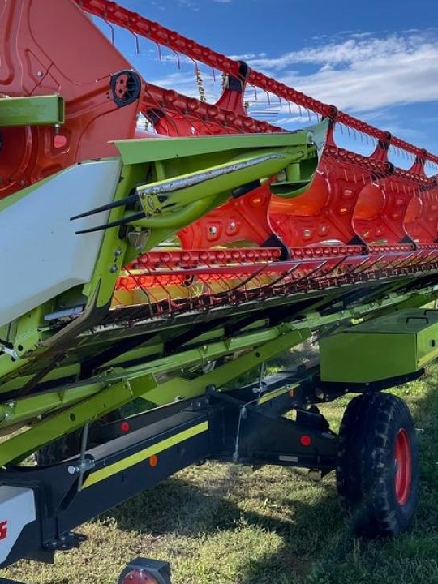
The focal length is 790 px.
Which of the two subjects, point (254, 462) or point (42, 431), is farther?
point (254, 462)

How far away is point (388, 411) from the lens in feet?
16.4

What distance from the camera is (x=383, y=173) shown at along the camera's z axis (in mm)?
5397

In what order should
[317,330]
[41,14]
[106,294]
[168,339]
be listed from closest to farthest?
[106,294] < [41,14] < [168,339] < [317,330]

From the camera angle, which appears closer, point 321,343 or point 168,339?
point 168,339

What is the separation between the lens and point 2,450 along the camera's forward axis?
3.28 m

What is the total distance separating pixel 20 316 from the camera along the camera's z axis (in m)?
2.49

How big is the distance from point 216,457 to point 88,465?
1445 mm

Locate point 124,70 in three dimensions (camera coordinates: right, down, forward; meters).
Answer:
(-0.32, -0.75, 2.67)

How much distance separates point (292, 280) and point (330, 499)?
2.15m

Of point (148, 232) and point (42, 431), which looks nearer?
point (148, 232)

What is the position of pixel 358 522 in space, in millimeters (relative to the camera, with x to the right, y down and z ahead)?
(823, 1363, 4735)

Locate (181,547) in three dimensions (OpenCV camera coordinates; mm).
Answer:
(-228, 1536, 4757)

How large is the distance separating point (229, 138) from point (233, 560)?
292 cm

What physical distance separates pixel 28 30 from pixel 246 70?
172 centimetres

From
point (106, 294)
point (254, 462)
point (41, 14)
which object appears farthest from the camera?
point (254, 462)

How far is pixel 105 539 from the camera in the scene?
489 centimetres

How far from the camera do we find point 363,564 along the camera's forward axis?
14.5 feet

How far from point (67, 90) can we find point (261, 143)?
793 mm

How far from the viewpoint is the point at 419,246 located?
6150 mm

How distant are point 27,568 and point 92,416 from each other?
1.51 meters

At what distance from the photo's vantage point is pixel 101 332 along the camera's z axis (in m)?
2.71

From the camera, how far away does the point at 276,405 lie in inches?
200
